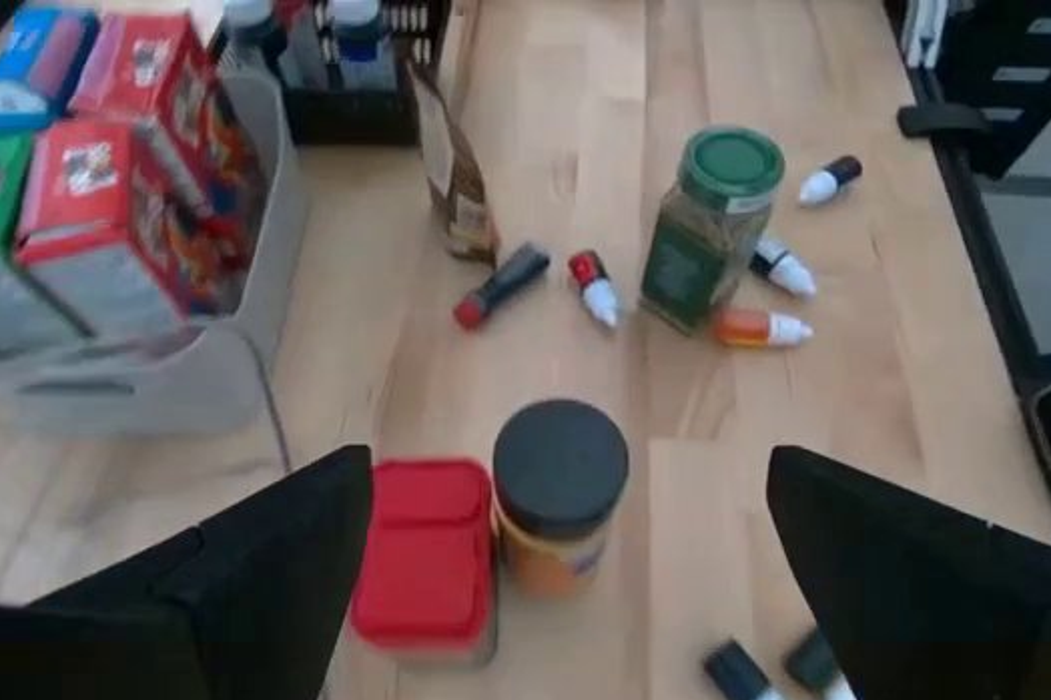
Turning the image 90 degrees clockwise, in which half would the seasoning jar at (x=715, y=209) land, top or bottom? bottom
To tow the seasoning jar at (x=715, y=209) toward the nearer side edge of the picture, do you pull it left? no
